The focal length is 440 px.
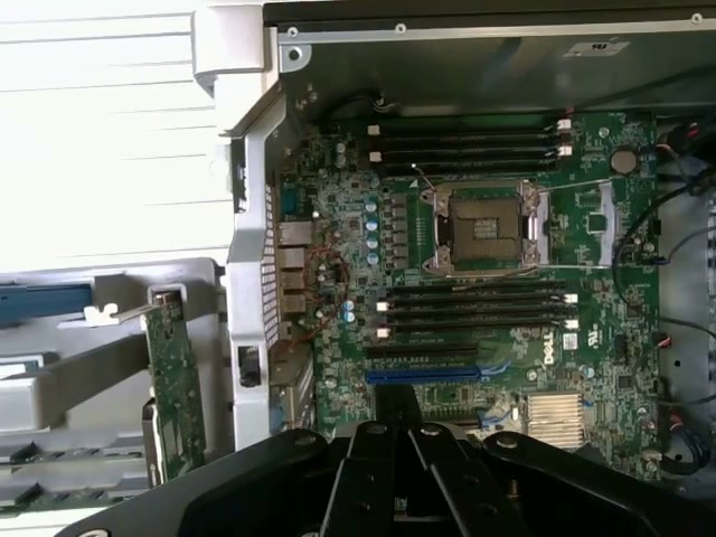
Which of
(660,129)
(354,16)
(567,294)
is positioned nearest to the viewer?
(354,16)

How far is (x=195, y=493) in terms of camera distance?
0.082 metres

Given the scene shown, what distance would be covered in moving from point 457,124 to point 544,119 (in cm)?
7.1

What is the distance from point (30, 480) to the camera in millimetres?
370

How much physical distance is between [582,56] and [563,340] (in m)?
0.217

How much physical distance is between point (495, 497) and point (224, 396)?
33.7 centimetres

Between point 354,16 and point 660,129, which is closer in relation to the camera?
point 354,16

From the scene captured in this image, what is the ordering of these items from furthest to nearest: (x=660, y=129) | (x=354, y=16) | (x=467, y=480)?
(x=660, y=129), (x=354, y=16), (x=467, y=480)

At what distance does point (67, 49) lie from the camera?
0.365m

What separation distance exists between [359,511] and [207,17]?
0.713 feet

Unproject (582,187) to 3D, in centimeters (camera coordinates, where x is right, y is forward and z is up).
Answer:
(18.5, 35.9, 7.1)

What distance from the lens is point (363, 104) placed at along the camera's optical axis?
328mm

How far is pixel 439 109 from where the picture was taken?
13.72 inches

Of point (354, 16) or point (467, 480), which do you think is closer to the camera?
point (467, 480)

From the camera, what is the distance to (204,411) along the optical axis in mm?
376

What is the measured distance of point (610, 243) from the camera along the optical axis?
36.1 centimetres

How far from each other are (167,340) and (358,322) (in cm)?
14.5

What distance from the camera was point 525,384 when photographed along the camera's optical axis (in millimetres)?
365

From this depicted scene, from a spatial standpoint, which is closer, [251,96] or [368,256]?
[251,96]

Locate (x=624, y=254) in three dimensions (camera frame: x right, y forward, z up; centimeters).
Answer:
(21.9, 35.8, 1.6)

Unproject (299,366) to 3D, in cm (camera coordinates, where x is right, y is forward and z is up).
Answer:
(-3.9, 29.3, -6.2)

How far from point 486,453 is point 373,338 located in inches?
10.22

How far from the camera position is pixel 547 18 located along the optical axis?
204 millimetres
